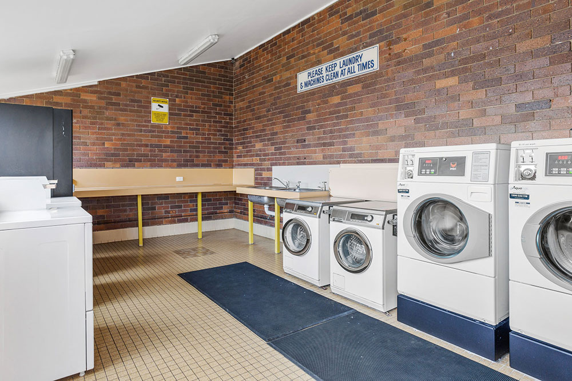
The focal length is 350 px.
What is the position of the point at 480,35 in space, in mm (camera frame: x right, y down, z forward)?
(1701, -1362, 3051)

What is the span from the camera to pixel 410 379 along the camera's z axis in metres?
2.00

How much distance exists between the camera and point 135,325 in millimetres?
2717

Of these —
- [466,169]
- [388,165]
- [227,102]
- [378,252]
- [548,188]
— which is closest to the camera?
[548,188]

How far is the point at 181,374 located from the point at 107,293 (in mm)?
1762

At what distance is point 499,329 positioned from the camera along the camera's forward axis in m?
2.21

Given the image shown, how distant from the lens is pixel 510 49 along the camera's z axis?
2859 mm

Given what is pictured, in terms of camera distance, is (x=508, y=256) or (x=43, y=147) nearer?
(x=508, y=256)

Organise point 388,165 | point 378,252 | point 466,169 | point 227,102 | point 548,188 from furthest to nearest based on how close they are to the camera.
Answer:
point 227,102 > point 388,165 > point 378,252 > point 466,169 > point 548,188

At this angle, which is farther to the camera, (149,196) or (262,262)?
(149,196)

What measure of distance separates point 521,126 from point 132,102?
18.1 ft

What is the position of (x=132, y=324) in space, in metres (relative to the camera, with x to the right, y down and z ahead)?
(-1.21, 1.06, 2.75)

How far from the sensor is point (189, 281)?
3.74 m

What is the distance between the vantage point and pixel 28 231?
6.03ft

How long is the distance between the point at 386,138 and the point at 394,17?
50.9 inches

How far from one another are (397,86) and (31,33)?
135 inches

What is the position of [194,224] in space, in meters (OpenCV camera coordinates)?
(-1.72, 0.64, 6.58)

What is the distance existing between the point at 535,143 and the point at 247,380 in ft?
7.10

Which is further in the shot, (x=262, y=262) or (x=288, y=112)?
(x=288, y=112)

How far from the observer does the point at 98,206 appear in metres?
5.61

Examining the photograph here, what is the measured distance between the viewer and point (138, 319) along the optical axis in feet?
9.32

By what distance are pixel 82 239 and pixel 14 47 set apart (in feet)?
7.21

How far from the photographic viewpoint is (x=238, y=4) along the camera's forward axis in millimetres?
3906
